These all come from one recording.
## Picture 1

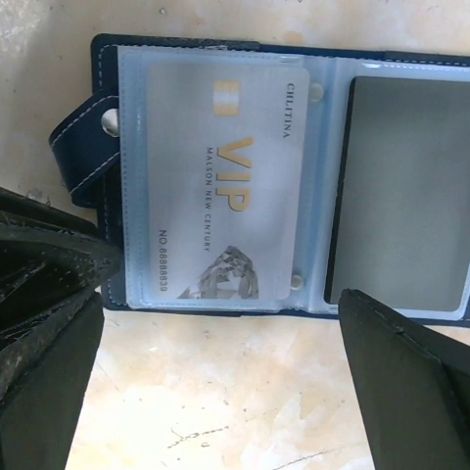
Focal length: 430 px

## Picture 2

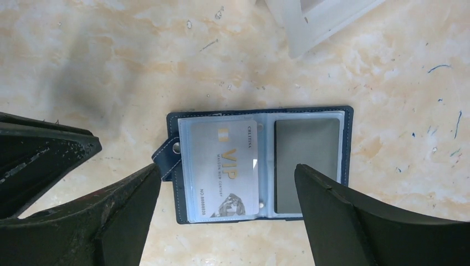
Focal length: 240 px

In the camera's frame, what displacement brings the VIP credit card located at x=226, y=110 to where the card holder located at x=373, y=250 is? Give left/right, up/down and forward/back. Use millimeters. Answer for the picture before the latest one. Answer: right by 58 / down by 48 / forward by 25
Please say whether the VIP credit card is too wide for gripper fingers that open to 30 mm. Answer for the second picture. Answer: Yes.
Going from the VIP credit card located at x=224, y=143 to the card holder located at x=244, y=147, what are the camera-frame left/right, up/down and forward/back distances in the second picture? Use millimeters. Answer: right by 16 / down by 3 / forward by 1
